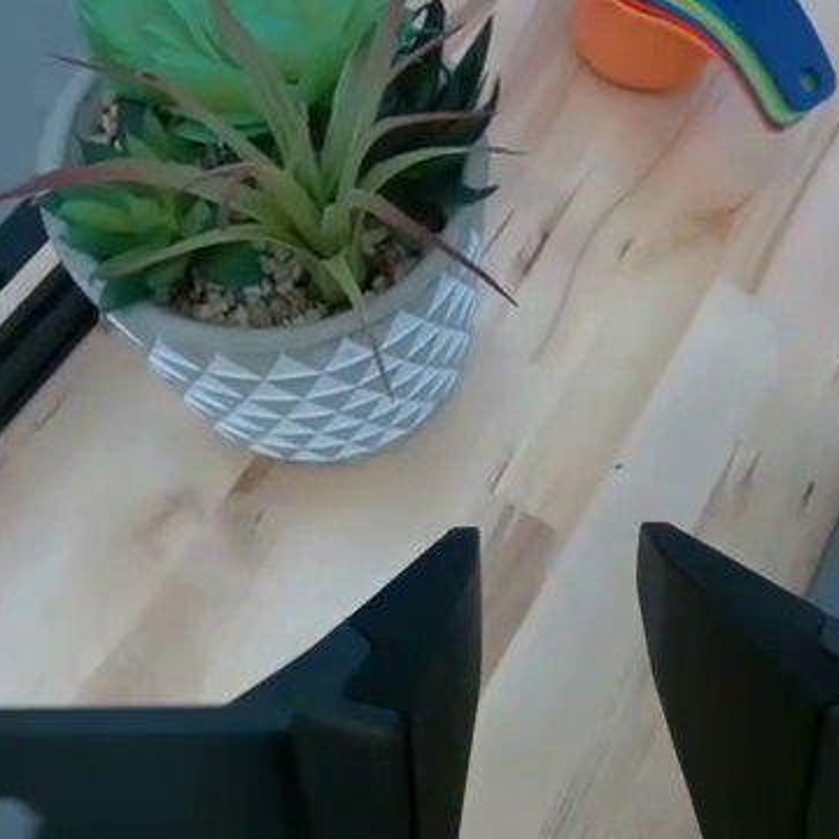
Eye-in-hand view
Seen from the camera, to align the gripper with the orange cup seen at (639, 54), should I move the orange cup seen at (639, 54) right or left? left
Suppose you stand behind the camera facing the same way. Which shoulder, right or left, is the orange cup seen at (639, 54) farther from? left
